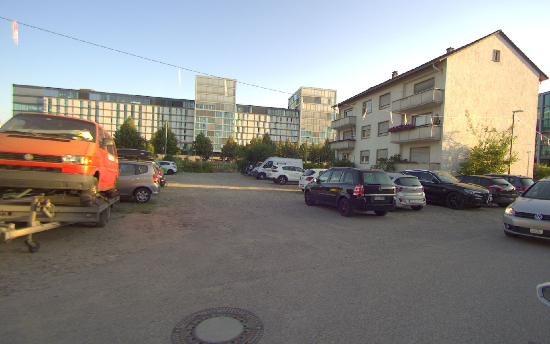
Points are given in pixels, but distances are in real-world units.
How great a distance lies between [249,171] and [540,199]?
2477 cm

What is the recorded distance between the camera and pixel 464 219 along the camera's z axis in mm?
9488

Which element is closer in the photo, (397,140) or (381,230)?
(381,230)

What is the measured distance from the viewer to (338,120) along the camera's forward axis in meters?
36.7

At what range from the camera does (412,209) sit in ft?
37.6

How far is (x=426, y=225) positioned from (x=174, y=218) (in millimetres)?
7247

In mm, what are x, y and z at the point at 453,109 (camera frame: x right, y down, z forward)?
(13998, -4887, 22349)

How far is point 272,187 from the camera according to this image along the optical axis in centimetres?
1762

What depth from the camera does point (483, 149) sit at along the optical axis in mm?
20885

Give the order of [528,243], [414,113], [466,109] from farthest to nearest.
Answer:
[414,113], [466,109], [528,243]

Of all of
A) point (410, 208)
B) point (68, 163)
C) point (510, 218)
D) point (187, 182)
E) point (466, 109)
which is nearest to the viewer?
point (68, 163)

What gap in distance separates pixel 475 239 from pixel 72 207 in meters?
8.75

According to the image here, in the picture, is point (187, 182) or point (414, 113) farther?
point (414, 113)

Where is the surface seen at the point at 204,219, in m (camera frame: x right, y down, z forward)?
(-2.03, 1.24, 7.94)

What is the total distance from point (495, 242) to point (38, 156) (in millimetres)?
9354

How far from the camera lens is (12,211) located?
497 cm

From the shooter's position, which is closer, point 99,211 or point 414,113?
point 99,211

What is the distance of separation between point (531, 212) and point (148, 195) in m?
12.3

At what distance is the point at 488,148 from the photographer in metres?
21.1

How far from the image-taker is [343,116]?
116 ft

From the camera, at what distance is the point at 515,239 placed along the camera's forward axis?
22.1 ft

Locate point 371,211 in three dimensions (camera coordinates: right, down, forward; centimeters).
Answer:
(340, 131, 1017)

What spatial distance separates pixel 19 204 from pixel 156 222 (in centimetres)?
300
